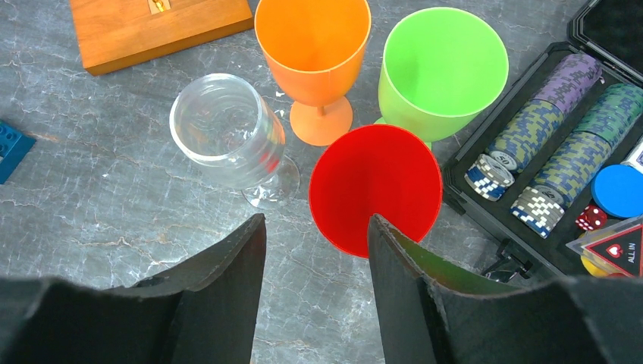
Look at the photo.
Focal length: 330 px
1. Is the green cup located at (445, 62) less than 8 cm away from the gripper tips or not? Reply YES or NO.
NO
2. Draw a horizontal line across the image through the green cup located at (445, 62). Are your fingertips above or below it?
below
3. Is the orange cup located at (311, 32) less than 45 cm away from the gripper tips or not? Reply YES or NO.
YES
